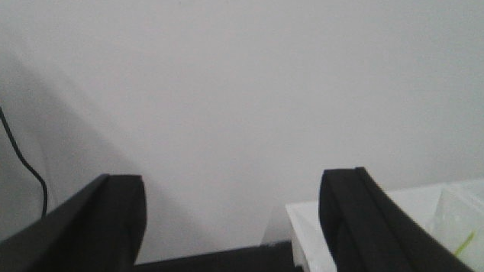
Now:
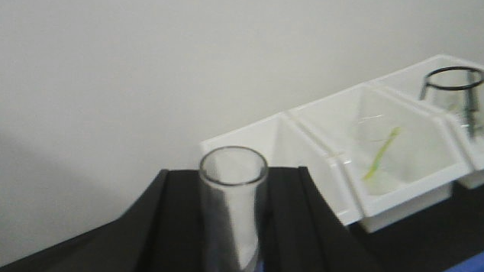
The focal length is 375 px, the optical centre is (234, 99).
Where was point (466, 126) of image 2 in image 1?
out of view
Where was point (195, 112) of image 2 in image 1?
[282, 177]
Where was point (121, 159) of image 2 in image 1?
[213, 204]
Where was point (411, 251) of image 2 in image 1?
out of view
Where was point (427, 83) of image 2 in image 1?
out of view
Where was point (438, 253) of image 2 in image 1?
out of view
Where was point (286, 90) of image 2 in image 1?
hidden
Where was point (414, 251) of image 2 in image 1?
out of view
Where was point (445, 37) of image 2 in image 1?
out of view
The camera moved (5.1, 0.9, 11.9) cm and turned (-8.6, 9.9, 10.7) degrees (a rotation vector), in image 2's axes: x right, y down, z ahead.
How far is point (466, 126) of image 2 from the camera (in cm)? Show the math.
In image 1: out of view, so can't triangulate
Depth ≈ 55.8 cm
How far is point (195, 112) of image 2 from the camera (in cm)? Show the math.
In image 1: (282, 177)
Lens distortion: small
Without the rotation = (282, 177) rotated by (8.6, -9.9, -10.7) degrees = (225, 115)
Parallax in x = 225 - 195 = 30 px
Pixels from centre = 225 - 234 = -9 px
Depth = (focal length · move right - pixels from centre · move ahead) / parallax = (375 · 5.1 - (-9) · 11.9) / 30 = (1912.5 - (-107.1)) / 30 = 2019.6 / 30 = 67.3 cm
